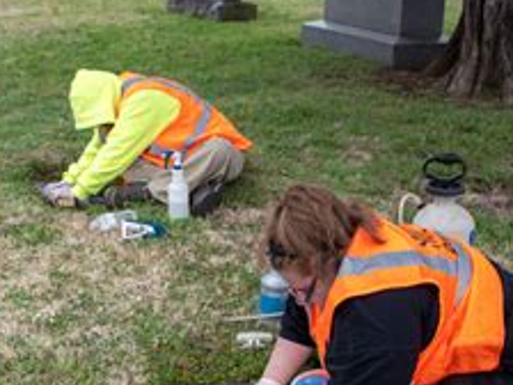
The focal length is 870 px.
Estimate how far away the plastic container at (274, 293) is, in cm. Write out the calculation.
Edges: (273, 270), (269, 316)
Physical size: about 21.8 cm
Size in the image = sqrt((273 - 269)^2 + (316 - 270)^2) = 46 px
Depth = focal length * physical size / size in the image = 870 * 21.8 / 46 = 412.3 cm
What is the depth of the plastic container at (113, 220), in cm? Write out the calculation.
Edges: (89, 226), (137, 214)
Physical size: about 29.3 cm
Size in the image = sqrt((137 - 89)^2 + (226 - 214)^2) = 49 px
Depth = focal length * physical size / size in the image = 870 * 29.3 / 49 = 520.2 cm
